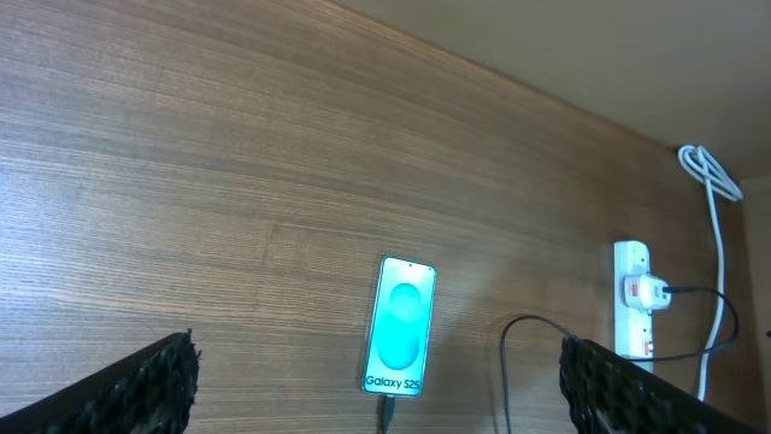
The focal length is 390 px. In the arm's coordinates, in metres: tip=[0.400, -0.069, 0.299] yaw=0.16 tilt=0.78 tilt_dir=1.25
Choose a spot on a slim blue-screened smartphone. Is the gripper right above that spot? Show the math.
Slim blue-screened smartphone: pixel (394, 367)
Going straight down, the gripper lands at: (247, 315)
Gap right in the image ≈ 0.155 m
Gap up in the image ≈ -0.053 m
Image right, in the arm's axes = (cos(yaw), sin(yaw)) = (cos(0.16), sin(0.16)) = (0.987, 0.159)
Image up, in the arm's axes = (-sin(yaw), cos(yaw)) = (-0.159, 0.987)
Move = gap right · image right + gap up · image up = 0.155 · (0.987, 0.159) + (-0.053) · (-0.159, 0.987) = (0.161, -0.028) m
New position = tip + move = (0.400, -0.069) + (0.161, -0.028) = (0.561, -0.097) m
Distance to move = √(0.161² + (-0.028)²) = 0.163 m
Lined up (within 0.02 m)? 0.163 ≥ 0.02, so no
